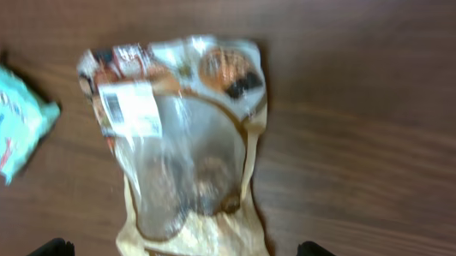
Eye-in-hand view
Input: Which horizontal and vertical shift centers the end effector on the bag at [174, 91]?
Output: left by 1.1 centimetres / up by 3.3 centimetres
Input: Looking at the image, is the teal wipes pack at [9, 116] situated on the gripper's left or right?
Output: left
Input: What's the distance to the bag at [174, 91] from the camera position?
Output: approx. 18.1 centimetres
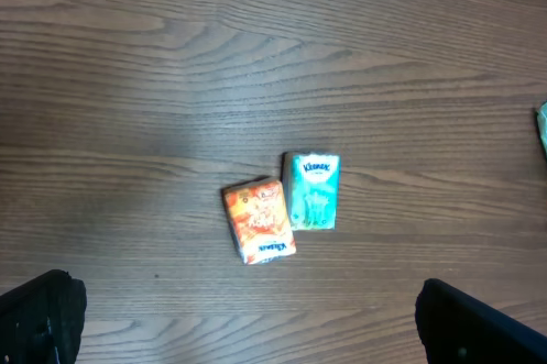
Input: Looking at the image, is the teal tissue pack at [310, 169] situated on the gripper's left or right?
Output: right
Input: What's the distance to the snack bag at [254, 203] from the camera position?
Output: approx. 32.5 centimetres
